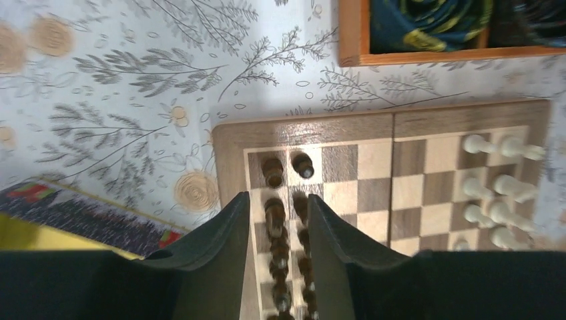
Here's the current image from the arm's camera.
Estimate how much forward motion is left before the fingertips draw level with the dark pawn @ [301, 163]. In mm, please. Something like 57 millimetres.
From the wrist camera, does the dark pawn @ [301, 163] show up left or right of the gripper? Looks like right.
